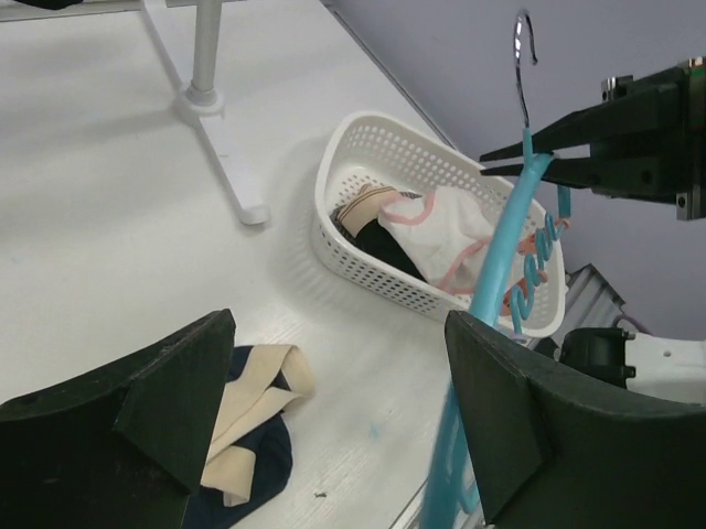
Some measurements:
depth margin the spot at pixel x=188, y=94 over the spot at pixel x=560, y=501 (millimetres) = 448
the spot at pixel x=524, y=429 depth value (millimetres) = 81
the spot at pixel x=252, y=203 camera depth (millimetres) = 503
